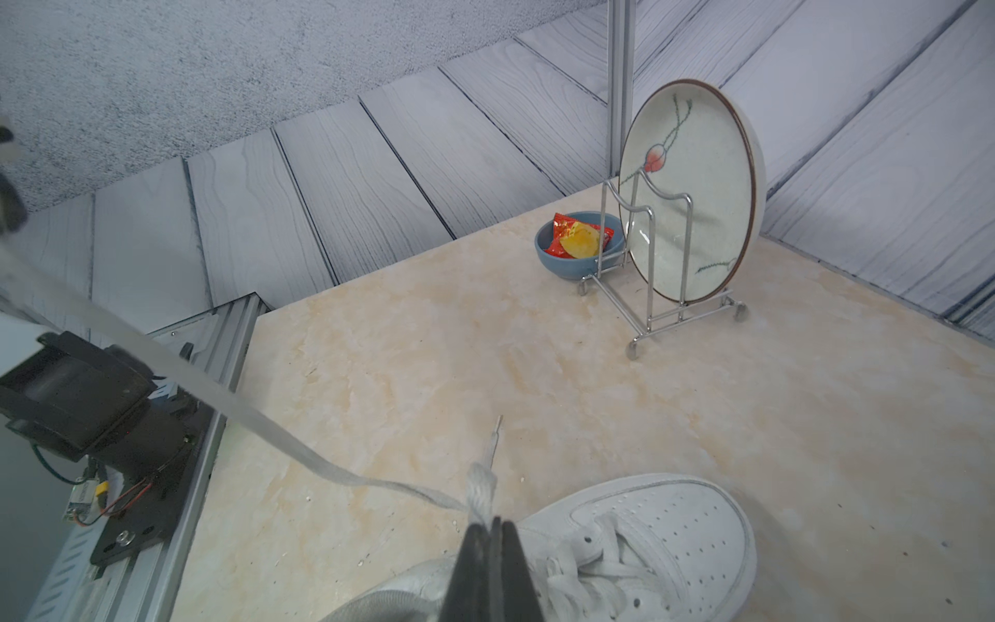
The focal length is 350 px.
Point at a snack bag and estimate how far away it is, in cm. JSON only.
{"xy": [575, 236], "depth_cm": 44.4}
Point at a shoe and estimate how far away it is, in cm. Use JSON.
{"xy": [640, 549], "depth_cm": 18.8}
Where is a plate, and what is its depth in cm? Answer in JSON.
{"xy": [692, 143], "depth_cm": 29.0}
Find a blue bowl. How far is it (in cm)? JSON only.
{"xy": [571, 268], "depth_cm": 42.4}
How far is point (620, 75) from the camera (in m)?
0.585
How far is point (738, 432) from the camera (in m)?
0.279
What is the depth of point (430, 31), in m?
0.502
